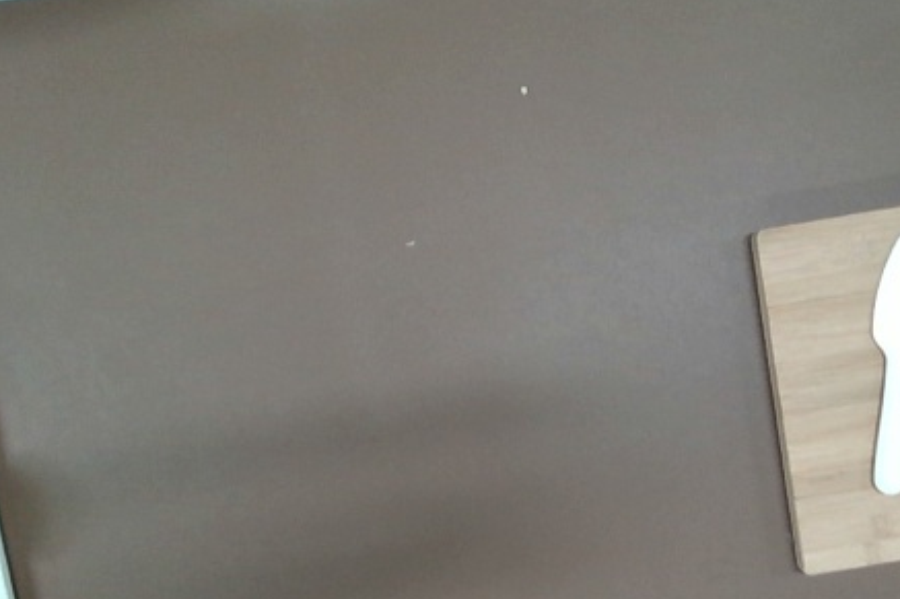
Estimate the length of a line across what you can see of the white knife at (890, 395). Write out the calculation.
True span ≈ 17.1 cm
Opposite edges: (887, 492), (896, 239)
Span in the image = √((896 - 887)² + (492 - 239)²) = 253 px
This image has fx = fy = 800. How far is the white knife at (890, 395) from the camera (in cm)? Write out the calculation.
Depth = focal length × true span / span in the image = 800 × 17.1 / 253 = 54.1 cm
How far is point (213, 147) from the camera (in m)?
0.534
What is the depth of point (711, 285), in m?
0.543
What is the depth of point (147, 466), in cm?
55.3
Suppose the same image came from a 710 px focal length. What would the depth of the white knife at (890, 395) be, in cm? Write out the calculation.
Depth = focal length × true span / span in the image = 710 × 17.1 / 253 = 48.0 cm
